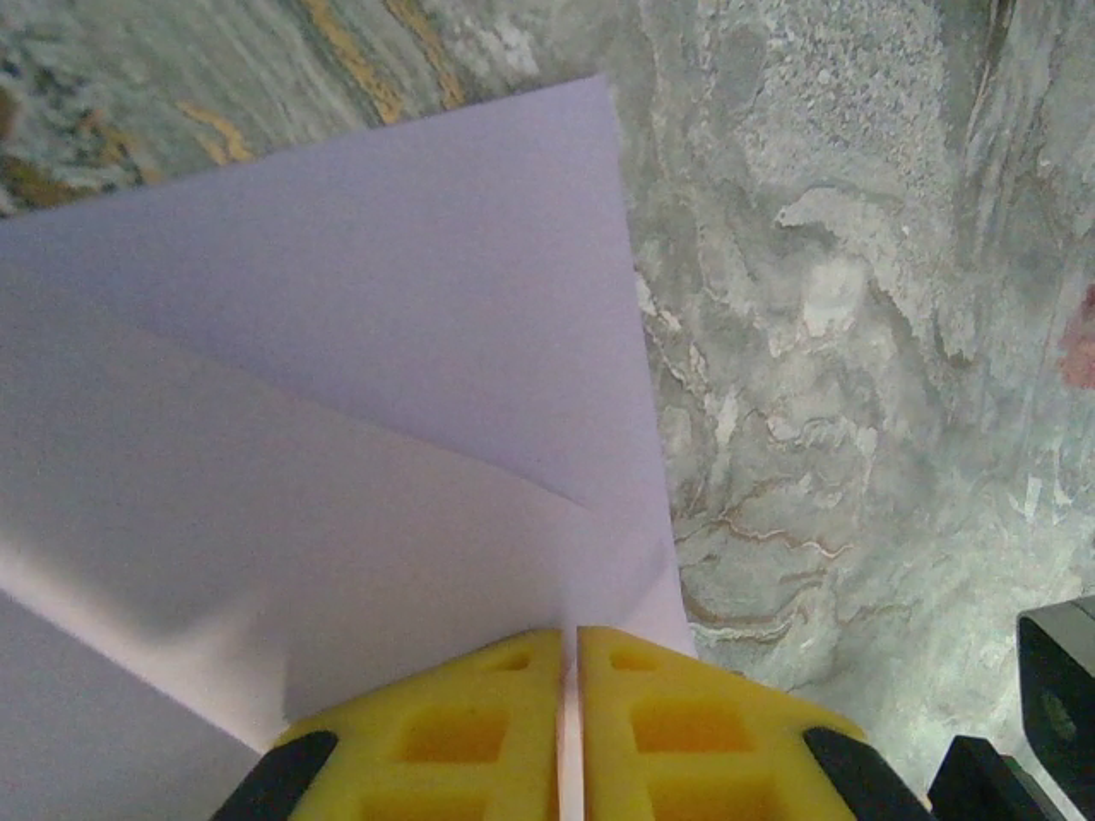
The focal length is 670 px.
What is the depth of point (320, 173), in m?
0.058
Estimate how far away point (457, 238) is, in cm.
6.9
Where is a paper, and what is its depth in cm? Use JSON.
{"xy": [423, 281], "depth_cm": 6.7}
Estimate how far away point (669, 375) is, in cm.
9.8
